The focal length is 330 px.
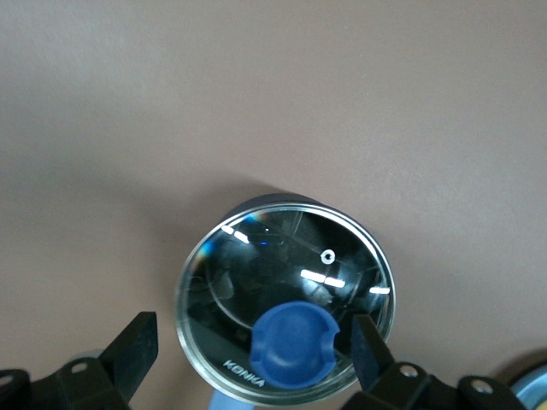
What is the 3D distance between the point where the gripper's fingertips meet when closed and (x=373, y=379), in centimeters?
6.6

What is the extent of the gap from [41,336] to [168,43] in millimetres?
312

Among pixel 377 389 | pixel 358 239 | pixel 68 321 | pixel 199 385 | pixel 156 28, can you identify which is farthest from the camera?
pixel 199 385

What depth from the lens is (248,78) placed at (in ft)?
0.988

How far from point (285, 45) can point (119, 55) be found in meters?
0.149

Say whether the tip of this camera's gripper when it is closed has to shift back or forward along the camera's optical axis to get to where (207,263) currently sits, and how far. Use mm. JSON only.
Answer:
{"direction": "forward", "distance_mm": 92}

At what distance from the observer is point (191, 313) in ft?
0.846

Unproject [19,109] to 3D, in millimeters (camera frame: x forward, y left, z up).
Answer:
(294, 230, 89)

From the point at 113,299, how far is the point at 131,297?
0.018 meters

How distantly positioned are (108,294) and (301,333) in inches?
8.60

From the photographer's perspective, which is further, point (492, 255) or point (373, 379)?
point (492, 255)

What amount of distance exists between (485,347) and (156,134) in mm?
413

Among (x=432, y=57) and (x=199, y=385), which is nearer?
(x=432, y=57)

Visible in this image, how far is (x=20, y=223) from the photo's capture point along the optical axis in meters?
0.311

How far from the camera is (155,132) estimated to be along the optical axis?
0.304 meters

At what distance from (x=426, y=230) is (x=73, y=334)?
37.3 cm

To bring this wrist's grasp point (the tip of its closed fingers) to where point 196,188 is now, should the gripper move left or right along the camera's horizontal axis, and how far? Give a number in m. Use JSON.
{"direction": "left", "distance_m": 0.066}

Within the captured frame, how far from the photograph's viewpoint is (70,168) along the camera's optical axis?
305 mm

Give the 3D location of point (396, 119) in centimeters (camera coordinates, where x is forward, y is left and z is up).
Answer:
(31.6, -11.5, 8.6)

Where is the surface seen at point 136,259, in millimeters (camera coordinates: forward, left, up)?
(323, 137, -50)

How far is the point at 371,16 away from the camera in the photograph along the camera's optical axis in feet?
0.979

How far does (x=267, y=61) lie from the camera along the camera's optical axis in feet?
0.984

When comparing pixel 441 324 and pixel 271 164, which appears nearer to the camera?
pixel 271 164

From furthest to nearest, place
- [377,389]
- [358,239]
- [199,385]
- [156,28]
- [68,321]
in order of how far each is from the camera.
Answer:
[199,385] → [68,321] → [156,28] → [358,239] → [377,389]

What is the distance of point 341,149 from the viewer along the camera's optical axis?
1.041 ft

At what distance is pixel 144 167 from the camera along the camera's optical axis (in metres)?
0.309

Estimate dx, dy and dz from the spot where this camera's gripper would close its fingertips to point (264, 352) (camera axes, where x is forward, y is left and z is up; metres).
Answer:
(0.040, -0.003, -0.027)
